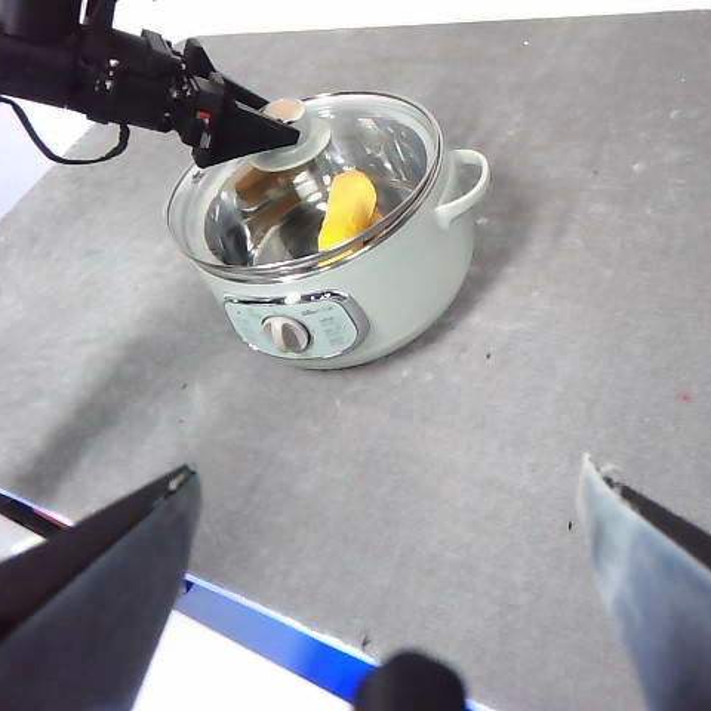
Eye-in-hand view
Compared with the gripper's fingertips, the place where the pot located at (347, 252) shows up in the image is higher.
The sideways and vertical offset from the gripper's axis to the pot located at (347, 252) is 40 millimetres left and 35 millimetres down.
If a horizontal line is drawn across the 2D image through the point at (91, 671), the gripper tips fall above it.
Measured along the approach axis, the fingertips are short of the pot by 376 millimetres.
